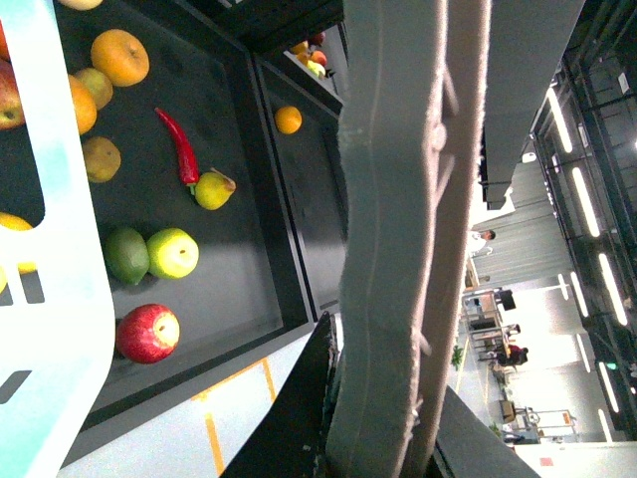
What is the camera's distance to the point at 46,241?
0.215 m

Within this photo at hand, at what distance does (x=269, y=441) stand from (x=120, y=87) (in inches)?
29.02

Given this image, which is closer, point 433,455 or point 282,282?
point 433,455

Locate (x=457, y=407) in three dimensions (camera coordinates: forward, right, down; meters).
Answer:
(0.068, 0.024, 0.028)

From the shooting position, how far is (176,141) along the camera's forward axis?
2.413ft

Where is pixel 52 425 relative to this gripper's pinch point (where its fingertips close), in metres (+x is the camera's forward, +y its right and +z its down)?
(0.077, -0.130, 0.062)

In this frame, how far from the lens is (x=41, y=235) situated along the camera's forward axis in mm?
216

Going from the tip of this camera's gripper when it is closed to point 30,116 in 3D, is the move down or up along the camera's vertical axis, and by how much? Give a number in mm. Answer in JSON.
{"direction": "up", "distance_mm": 89}

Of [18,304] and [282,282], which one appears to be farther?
[282,282]

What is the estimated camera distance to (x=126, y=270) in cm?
54.3

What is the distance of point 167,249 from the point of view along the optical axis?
0.591 meters

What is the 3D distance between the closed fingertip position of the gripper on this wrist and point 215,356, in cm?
65.3

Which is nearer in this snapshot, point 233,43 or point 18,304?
point 18,304

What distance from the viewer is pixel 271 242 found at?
938 mm

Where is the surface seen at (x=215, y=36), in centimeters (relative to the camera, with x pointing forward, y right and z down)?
(90.1, -23.4, -47.2)

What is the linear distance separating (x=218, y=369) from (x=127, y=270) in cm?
21.0

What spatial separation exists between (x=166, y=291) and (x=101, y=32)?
44.0cm

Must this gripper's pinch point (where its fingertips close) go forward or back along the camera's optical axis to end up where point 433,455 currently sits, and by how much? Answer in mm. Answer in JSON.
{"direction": "back", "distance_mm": 39}

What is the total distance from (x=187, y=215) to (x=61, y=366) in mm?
542

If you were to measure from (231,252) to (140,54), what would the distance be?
388 mm

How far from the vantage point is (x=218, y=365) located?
63.0 centimetres

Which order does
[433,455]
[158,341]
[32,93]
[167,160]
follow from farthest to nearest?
[167,160] > [158,341] > [32,93] > [433,455]

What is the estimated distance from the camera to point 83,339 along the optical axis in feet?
0.712

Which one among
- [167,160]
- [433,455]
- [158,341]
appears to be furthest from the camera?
[167,160]

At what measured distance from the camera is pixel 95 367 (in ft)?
0.699

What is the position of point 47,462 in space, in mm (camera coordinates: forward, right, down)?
(167, -115, 93)
